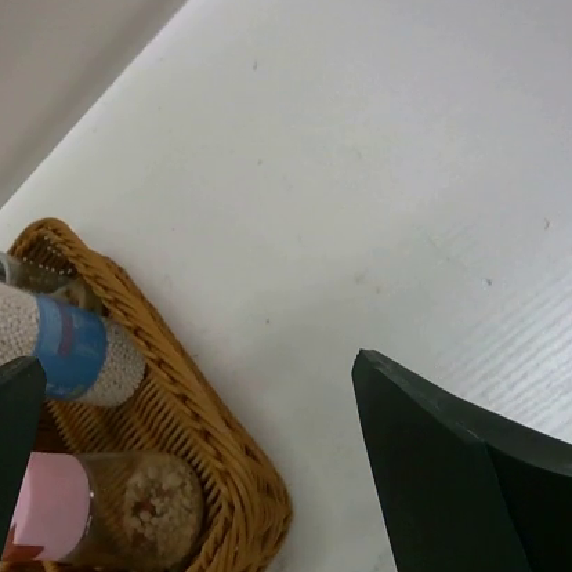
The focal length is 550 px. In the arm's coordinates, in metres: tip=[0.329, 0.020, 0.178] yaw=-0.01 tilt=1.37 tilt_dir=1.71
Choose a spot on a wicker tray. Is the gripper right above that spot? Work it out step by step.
Wicker tray: pixel (248, 539)
Spot straight below the gripper: (404, 446)
Offset right in the picture ≈ -0.057 m
Offset up in the picture ≈ -0.041 m
Picture right, in the arm's axes = (cos(yaw), sin(yaw)) = (cos(-0.01), sin(-0.01)) = (1.000, -0.010)
Picture up, in the arm's axes = (-sin(yaw), cos(yaw)) = (0.010, 1.000)
Move = offset right × picture right + offset up × picture up = -0.057 × (1.000, -0.010) + (-0.041) × (0.010, 1.000) = (-0.057, -0.040) m
New position = tip + move = (0.329, 0.020) + (-0.057, -0.040) = (0.272, -0.020) m
Length of the move = √((-0.057)² + (-0.040)²) = 0.070 m
Lined up (within 0.02 m)? 0.070 ≥ 0.02, so no
